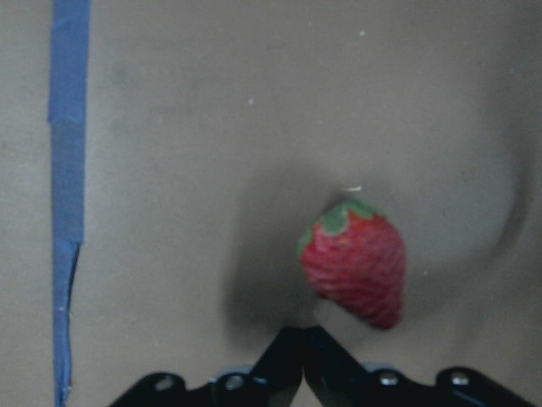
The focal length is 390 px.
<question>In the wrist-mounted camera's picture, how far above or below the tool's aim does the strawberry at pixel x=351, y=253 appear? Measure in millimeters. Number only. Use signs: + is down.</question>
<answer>-46</answer>
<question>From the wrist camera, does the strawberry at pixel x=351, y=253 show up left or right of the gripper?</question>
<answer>right</answer>
